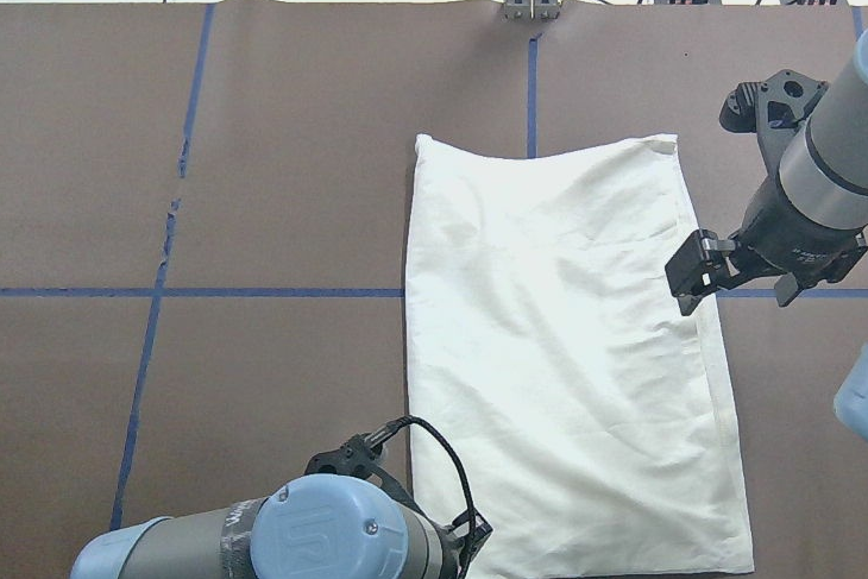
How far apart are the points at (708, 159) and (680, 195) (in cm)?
7.0
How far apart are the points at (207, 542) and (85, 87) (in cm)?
76.9
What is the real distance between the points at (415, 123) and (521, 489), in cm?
46.5
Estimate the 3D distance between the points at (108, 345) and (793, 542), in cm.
72.7
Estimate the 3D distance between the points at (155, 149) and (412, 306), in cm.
37.6
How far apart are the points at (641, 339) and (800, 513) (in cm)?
23.6
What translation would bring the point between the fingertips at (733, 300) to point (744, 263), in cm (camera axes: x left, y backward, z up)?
1.0, 8.9, 1.8
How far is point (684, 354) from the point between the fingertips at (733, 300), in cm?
14.9
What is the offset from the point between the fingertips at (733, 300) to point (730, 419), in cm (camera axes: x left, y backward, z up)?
-2.3, -11.7, -10.7
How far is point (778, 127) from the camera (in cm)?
58.5
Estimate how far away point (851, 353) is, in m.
0.881
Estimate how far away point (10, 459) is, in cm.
82.4
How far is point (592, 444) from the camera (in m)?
0.830
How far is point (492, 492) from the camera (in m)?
0.799
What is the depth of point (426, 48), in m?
1.021
